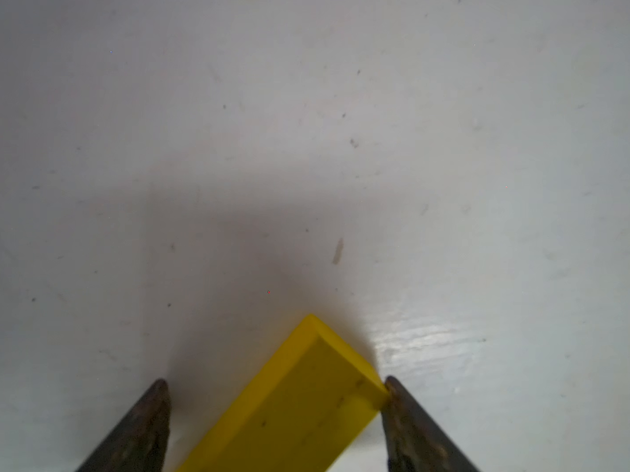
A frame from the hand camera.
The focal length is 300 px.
Q: how far apart the yellow block at (299, 413) and the spot at pixel (433, 175)
A: ~2.9 inches
Q: Where along the depth axis is the yellow block at (299, 413), counting from the camera?
A: ~3.3 inches
Q: Which is the closer of the two, the spot at pixel (257, 127) or the spot at pixel (615, 421)?
A: the spot at pixel (257, 127)
Q: How far into the scene is the spot at pixel (326, 3), counting from the camera?
A: ~3.2 inches
Q: Depth estimate for the spot at pixel (400, 210), please.
A: ~3.7 inches
Q: How far into the scene is the spot at pixel (433, 175), counting from the camera?
A: ~3.7 inches
